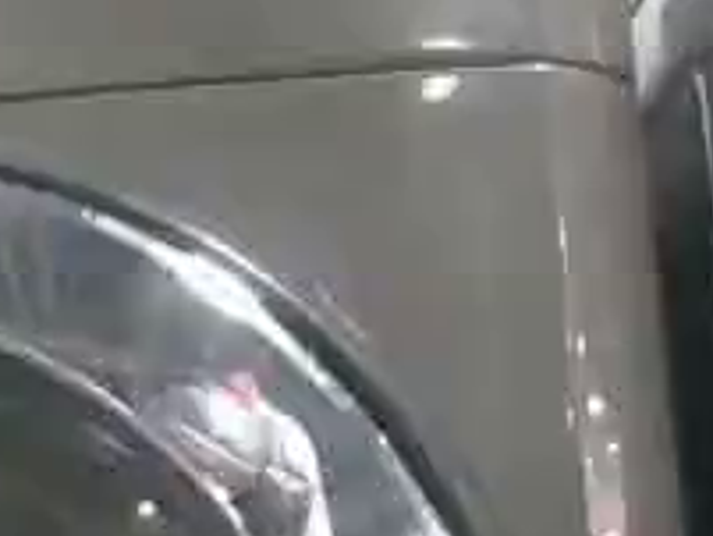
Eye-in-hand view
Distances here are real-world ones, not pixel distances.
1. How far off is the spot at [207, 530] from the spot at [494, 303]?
150 mm
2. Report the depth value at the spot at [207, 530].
443 mm
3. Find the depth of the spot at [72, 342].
454 mm
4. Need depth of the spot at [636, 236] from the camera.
537 mm
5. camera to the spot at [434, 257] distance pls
504 mm
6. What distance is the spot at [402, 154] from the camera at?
518 mm
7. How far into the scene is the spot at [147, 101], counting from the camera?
515 mm
